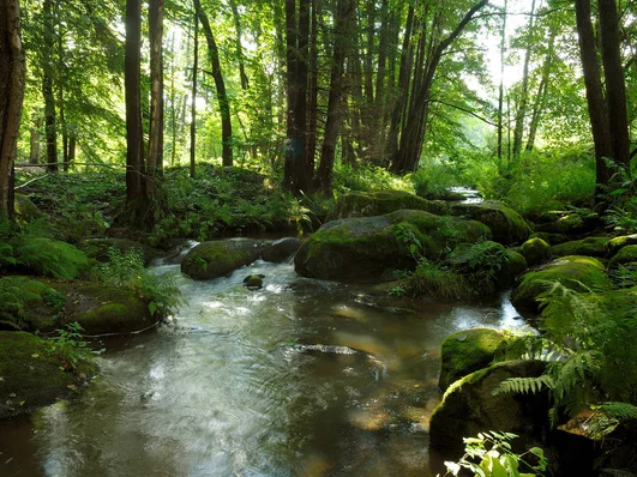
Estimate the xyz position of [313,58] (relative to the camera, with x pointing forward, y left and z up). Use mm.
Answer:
(14703, 155, 5838)

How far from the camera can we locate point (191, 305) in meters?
7.95

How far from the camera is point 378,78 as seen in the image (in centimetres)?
2050

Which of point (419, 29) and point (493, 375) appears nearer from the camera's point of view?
point (493, 375)

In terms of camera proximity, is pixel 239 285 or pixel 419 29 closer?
pixel 239 285

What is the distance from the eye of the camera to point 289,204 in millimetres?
14416

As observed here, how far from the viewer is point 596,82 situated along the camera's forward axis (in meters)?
9.96

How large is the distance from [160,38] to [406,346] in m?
9.48

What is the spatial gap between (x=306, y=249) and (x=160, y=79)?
578 cm

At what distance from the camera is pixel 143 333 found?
647 cm

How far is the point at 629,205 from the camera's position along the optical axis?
29.5 feet

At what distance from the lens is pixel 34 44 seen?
10.7 metres

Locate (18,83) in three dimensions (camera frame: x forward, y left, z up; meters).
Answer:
(6.40, 4.24, 2.20)

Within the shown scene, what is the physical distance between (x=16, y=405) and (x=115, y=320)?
2.22 metres

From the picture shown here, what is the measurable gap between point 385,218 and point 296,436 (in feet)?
22.9

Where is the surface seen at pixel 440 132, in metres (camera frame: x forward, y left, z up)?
(29.18, -7.84, 6.80)

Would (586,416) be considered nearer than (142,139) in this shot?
Yes

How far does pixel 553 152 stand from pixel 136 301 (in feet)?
53.2

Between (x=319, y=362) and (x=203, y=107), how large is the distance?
105 feet

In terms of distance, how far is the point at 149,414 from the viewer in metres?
4.34

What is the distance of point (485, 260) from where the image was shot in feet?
28.3

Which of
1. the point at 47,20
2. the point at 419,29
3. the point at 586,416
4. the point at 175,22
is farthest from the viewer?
the point at 419,29

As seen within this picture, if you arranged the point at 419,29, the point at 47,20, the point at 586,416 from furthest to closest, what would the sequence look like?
1. the point at 419,29
2. the point at 47,20
3. the point at 586,416
